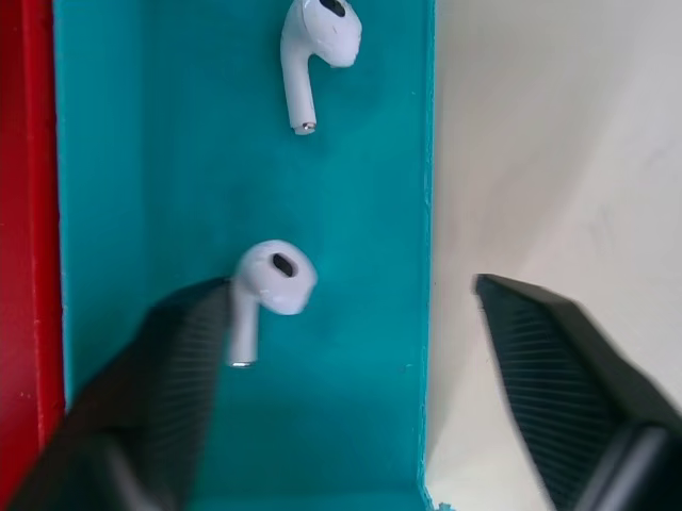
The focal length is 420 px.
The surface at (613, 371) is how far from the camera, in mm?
~63 mm.
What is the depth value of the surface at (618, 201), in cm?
~13.4 cm.
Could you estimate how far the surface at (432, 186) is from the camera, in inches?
~5.0 in.
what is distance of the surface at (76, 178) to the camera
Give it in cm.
~8.2 cm.
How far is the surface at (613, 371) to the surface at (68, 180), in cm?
~10.0 cm.
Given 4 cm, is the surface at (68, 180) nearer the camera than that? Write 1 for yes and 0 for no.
0
